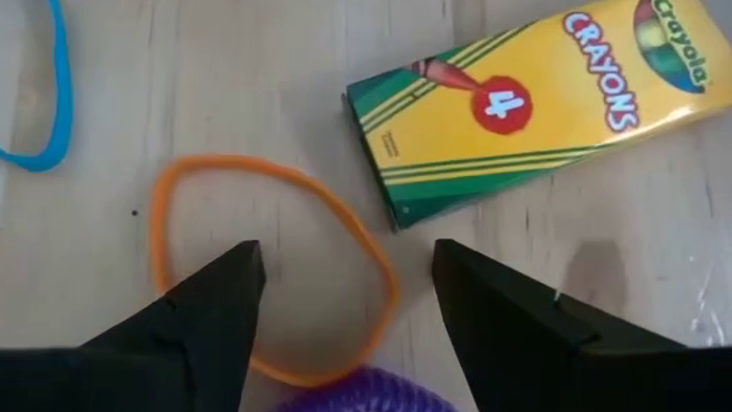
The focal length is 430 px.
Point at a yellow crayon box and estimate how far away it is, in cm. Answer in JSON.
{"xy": [606, 74], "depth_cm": 10.7}
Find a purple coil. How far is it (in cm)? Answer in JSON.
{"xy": [375, 392], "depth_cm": 10.0}
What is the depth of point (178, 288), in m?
0.076
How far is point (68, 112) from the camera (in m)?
0.114
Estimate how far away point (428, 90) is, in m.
0.105
